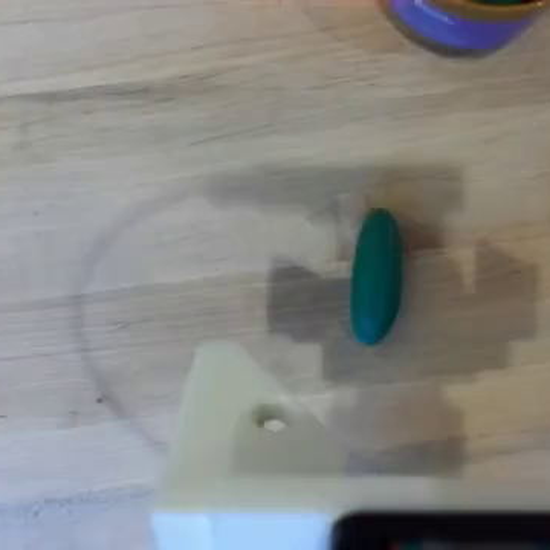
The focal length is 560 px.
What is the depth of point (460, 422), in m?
0.40
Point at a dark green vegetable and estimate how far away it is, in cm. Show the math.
Position in the image: (378, 260)
Endpoints: (377, 210), (377, 341)
Size in the image = 341 - 210 = 131 px
Physical size ≈ 8.8 cm
Depth = focal length · physical size / size in the image = 560 · 8.8 / 131 = 37.6 cm
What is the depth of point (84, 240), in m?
0.38
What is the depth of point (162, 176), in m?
0.38
